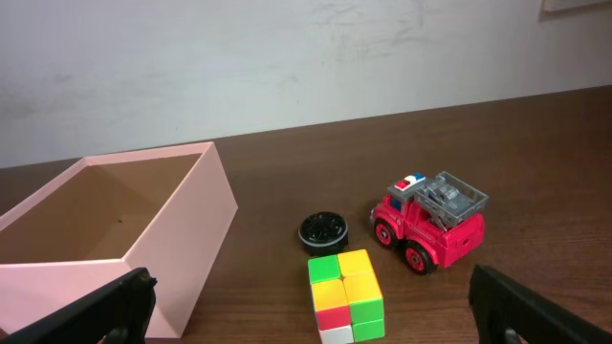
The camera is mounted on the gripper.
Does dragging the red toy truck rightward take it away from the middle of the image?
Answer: yes
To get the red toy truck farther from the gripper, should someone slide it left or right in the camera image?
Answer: right
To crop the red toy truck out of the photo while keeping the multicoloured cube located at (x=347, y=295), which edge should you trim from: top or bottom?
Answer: top
